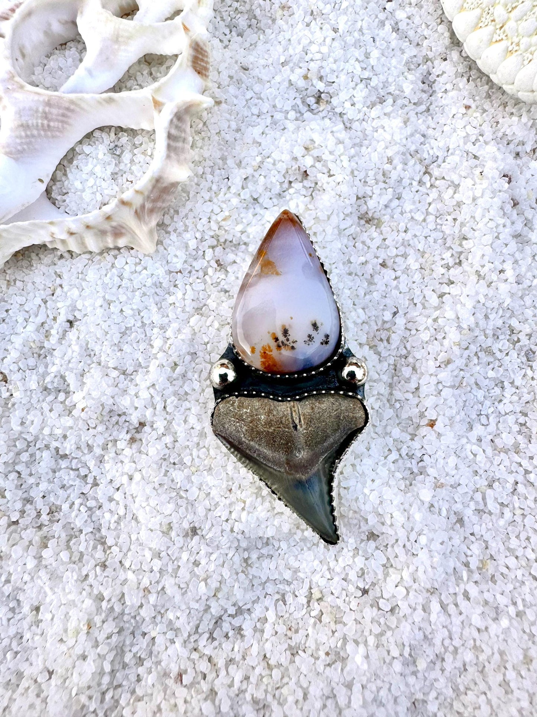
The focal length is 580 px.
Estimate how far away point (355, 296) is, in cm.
10.7
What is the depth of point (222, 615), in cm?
10.0
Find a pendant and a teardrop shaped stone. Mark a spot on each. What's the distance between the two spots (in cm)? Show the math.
Pendant: pixel (291, 376), depth ≈ 9.7 cm
Teardrop shaped stone: pixel (285, 304), depth ≈ 9.5 cm
Gap across the image ≈ 1.2 cm
Depth gap = 9.7 - 9.5 = 0.2 cm
Straight-line distance = √(gap across the image² + depth gap²) = √(1.2² + 0.2²) = 1.2 cm
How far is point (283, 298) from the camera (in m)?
0.10
